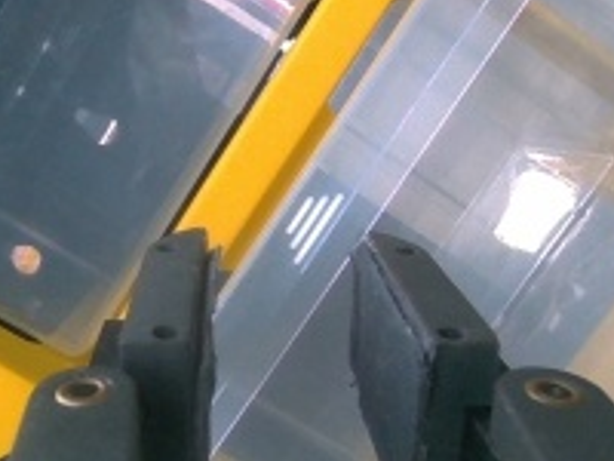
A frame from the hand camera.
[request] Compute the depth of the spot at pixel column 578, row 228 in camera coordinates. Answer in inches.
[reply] about 6.2 inches
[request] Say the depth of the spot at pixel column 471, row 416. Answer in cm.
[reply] about 7.7 centimeters
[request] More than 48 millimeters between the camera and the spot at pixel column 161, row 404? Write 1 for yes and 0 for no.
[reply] 1
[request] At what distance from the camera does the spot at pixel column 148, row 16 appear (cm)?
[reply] about 13.8 centimeters
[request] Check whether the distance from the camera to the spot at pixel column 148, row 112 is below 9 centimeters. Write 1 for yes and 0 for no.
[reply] 0
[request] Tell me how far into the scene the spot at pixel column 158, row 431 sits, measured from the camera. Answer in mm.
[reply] about 73 millimeters
